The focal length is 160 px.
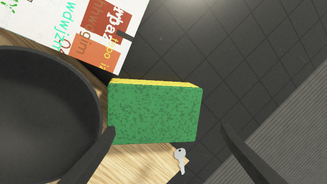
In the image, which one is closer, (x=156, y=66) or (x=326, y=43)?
(x=156, y=66)

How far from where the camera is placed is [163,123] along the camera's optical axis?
0.614 ft

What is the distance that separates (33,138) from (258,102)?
0.325m

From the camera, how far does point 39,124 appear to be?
0.190 m

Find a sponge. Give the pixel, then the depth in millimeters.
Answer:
(153, 111), 181 millimeters

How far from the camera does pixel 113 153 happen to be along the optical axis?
0.225 metres

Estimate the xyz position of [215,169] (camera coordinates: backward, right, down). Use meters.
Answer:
(-0.276, 0.090, 0.135)

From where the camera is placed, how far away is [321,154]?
1.556 metres

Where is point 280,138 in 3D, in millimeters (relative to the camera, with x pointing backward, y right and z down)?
(-1372, 1011, 400)

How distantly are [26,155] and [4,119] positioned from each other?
0.153 ft

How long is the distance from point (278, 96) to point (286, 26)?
4.36 inches

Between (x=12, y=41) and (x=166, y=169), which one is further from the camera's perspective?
(x=166, y=169)

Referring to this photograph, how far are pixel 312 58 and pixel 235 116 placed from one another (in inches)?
6.59

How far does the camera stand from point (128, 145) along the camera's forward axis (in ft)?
0.745

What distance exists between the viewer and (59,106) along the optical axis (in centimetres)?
19.0

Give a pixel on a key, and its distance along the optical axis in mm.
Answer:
(180, 157), 248 mm

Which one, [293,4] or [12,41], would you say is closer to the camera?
[12,41]

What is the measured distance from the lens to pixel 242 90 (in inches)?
9.88

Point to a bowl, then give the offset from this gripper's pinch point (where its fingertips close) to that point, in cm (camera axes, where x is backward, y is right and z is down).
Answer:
[43, 116], offset (-4.6, -14.6, -0.4)

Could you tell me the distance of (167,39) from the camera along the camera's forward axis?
206mm
